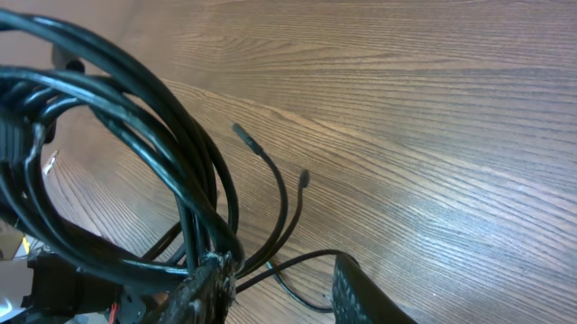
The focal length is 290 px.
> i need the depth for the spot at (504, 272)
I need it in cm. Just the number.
26.8
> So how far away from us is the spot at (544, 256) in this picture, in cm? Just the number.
25.8
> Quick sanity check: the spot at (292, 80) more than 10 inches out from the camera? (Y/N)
Y
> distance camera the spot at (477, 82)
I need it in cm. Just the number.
33.1
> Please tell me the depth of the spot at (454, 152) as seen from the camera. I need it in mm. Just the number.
320
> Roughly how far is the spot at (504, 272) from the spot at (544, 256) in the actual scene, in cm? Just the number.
3.5
